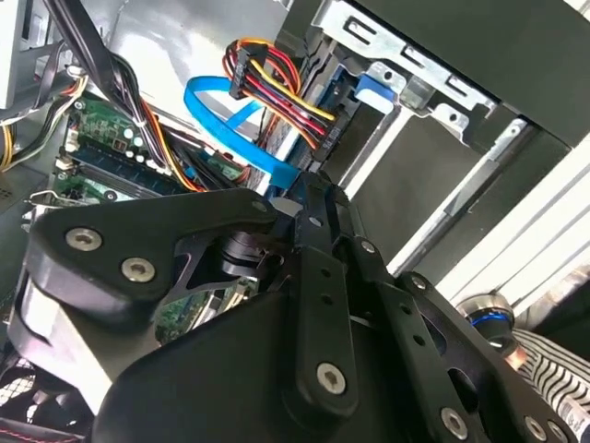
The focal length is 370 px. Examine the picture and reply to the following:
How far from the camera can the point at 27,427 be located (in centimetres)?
28.9

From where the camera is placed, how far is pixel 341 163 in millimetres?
180

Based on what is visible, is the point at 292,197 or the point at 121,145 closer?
the point at 292,197

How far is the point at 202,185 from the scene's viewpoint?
30.4 centimetres

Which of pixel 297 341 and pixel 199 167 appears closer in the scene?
pixel 297 341

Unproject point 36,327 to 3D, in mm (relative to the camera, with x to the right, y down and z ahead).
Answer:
(-49, 21, 70)

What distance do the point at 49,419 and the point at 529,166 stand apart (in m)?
0.386

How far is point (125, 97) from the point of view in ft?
0.768

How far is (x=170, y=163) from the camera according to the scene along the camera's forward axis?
267 millimetres

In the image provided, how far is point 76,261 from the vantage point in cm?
6.5

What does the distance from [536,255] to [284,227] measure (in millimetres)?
403

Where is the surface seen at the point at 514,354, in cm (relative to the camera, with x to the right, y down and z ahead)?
(26.1, 15.9, 42.6)

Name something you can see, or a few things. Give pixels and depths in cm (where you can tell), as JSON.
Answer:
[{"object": "blue data cable", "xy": [233, 125]}, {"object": "red-and-yellow power lead", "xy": [276, 83], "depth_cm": 16.0}]

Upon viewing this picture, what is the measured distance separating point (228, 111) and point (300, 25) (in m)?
0.195

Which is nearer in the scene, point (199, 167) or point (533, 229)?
point (199, 167)

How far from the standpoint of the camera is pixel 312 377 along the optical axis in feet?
0.201

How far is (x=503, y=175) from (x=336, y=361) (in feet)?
0.440

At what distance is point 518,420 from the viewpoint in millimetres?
78
